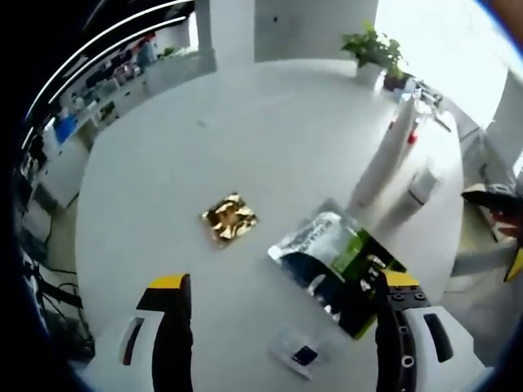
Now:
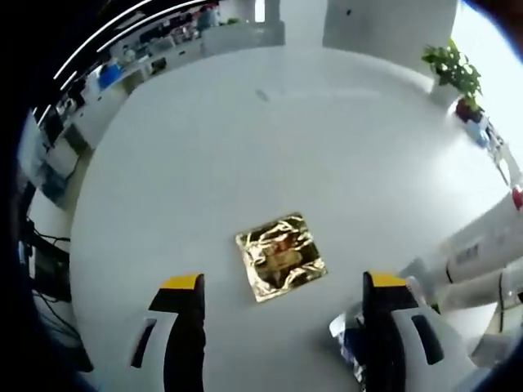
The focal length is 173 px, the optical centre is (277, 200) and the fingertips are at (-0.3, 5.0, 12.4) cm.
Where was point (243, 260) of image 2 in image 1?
[207, 226]
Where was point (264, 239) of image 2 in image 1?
[217, 211]
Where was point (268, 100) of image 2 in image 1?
[209, 124]
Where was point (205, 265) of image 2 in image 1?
[181, 242]
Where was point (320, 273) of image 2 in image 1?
[255, 222]
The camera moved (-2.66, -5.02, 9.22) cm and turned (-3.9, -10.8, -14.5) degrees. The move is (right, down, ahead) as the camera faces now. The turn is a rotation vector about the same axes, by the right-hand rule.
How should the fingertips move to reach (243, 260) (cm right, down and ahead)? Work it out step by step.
Match in image 1: (207, 226)
Lens distortion: small
With the camera's turn undone = (207, 226) rotated by (3.9, 10.8, 14.5) degrees = (240, 200)
Disparity in y = 200 - 260 = -60 px
Pixels from centre = 200 - 200 = 0 px
Depth = (focal length * move down - pixels from centre * move ahead) / disparity = (173 * (-5.02) - 0 * 9.22) / (-60) = (-868.46 - 0) / (-60) = -868.46 / (-60) = 14.5 cm
Right of the camera ~ -3.0 cm
Down from the camera ~ 5.3 cm
Offset = (right, down, depth) - fingertips = (-3.0, 5.3, 14.5) - (-0.3, 5.0, 12.4) = (-2.7, 0.3, 2.1) cm
If I closed now, would that point be between the fingertips? no
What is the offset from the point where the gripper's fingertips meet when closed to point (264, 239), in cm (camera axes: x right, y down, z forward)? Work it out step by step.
Match in image 1: (217, 211)
Lens distortion: small
With the camera's turn undone = (217, 211) rotated by (3.9, 10.8, 14.5) degrees = (252, 188)
Disparity in y = 188 - 239 = -51 px
Pixels from centre = 188 - 200 = -12 px
Depth = (focal length * move down - pixels from centre * move ahead) / disparity = (173 * (-5.02) - (-12) * 9.22) / (-51) = (-868.46 - (-110.64)) / (-51) = -757.82 / (-51) = 14.9 cm
Right of the camera = (x - centre x) * depth / focal length = (264 - 277) * 14.9 / 173 = -1.1 cm
Down from the camera = (y - centre y) * depth / focal length = (239 - 200) * 14.9 / 173 = 3.4 cm
Offset = (right, down, depth) - fingertips = (-1.1, 3.4, 14.9) - (-0.3, 5.0, 12.4) = (-0.8, -1.6, 2.5) cm
If I closed now, would that point be between the fingertips? no
